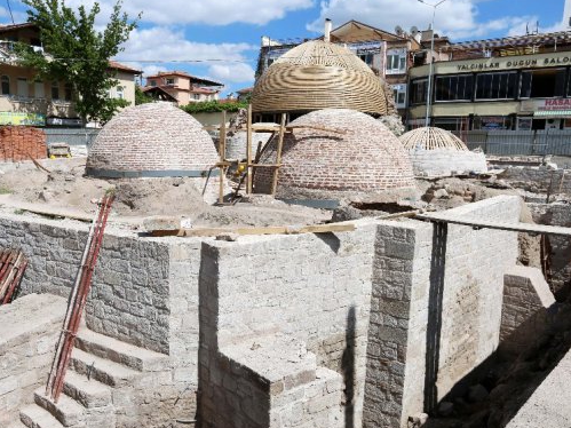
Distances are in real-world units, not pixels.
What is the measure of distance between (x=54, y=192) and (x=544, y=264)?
11919 mm

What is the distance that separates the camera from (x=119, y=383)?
5813 millimetres

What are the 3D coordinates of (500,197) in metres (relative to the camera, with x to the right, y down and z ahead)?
(4.22, -0.32, 10.18)

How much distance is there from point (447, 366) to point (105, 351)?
17.8 feet

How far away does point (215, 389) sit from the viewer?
6.10 m

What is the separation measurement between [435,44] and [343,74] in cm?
2572

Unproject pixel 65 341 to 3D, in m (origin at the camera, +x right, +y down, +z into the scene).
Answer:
(-2.91, 1.69, 6.41)

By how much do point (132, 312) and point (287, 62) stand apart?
1616 centimetres

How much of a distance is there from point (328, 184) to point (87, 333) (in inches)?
245

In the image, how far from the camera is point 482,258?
9076mm

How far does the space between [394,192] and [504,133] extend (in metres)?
19.0

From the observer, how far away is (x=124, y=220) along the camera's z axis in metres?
9.38

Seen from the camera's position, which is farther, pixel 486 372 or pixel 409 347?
pixel 486 372

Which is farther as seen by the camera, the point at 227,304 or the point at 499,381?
the point at 499,381

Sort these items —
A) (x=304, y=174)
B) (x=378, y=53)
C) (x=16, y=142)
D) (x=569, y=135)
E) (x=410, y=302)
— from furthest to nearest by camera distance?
(x=378, y=53)
(x=569, y=135)
(x=16, y=142)
(x=304, y=174)
(x=410, y=302)

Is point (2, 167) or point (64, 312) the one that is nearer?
point (64, 312)

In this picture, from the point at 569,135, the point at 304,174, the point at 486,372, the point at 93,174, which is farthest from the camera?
the point at 569,135

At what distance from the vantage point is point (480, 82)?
32.5 m

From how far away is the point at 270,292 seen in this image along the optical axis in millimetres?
6337

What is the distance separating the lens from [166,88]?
55.1 meters

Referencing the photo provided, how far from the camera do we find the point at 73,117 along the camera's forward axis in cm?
3149

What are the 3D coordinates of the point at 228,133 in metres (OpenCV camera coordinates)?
(-2.48, -3.47, 21.49)

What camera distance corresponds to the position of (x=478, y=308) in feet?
30.0
